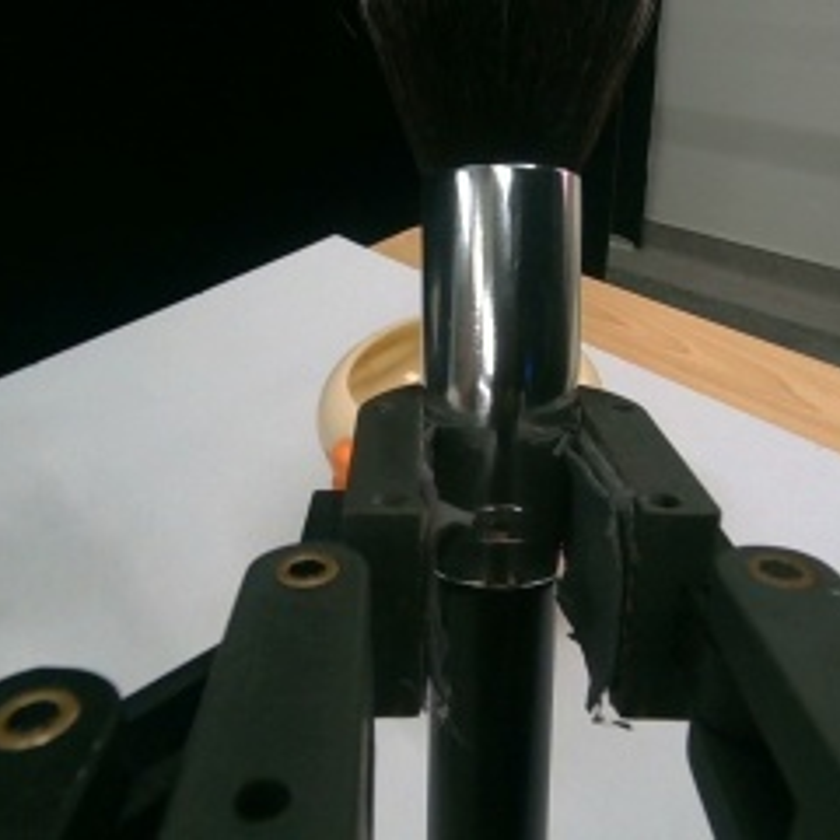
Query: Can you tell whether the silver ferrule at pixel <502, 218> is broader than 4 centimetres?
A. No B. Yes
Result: A
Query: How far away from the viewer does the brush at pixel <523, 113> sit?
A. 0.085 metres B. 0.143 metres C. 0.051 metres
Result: A
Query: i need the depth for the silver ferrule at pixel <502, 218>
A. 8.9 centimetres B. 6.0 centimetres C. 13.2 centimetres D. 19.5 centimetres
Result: A
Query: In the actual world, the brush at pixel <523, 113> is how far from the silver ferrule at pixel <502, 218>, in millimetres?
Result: 12 millimetres
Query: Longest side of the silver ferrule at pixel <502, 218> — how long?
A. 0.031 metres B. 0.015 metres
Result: A
